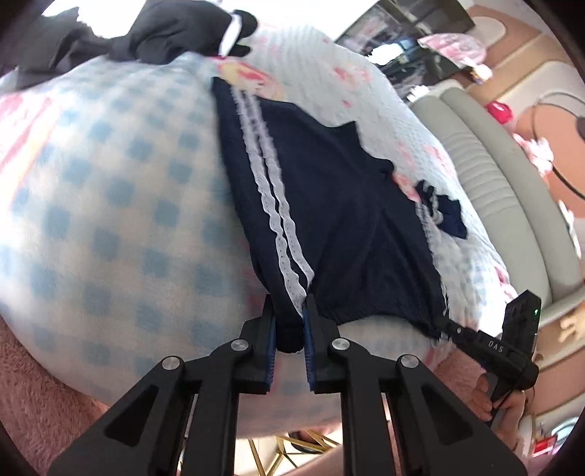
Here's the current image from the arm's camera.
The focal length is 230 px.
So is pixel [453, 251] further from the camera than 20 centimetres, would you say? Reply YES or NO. YES.
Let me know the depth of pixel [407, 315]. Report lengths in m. It's roughly 0.204 metres from the lens.
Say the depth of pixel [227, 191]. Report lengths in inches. The depth is 5.6 inches.
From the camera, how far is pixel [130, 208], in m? Its depth is about 0.096 metres.
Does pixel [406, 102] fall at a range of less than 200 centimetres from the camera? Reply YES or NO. YES.
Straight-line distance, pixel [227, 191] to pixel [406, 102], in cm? It comes to 169.4 centimetres.
